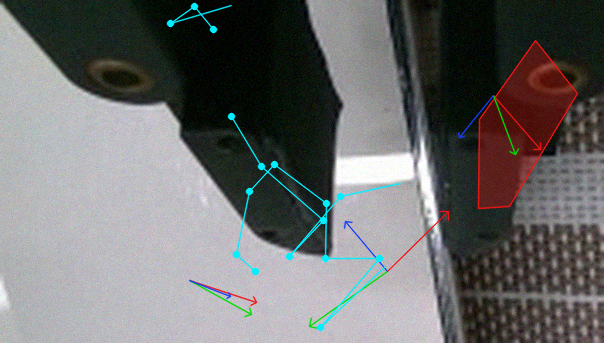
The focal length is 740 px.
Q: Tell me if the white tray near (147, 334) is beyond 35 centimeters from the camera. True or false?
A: false
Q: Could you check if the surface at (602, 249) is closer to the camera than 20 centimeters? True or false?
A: true
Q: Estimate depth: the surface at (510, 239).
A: 11.5 centimeters
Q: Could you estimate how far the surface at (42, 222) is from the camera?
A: 18.2 centimeters
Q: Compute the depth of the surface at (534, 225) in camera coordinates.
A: 11.2 centimeters
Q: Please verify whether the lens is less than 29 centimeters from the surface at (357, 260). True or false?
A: true
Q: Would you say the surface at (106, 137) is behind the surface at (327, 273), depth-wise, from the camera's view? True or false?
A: true
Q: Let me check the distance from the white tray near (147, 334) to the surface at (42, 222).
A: 3.6 centimeters
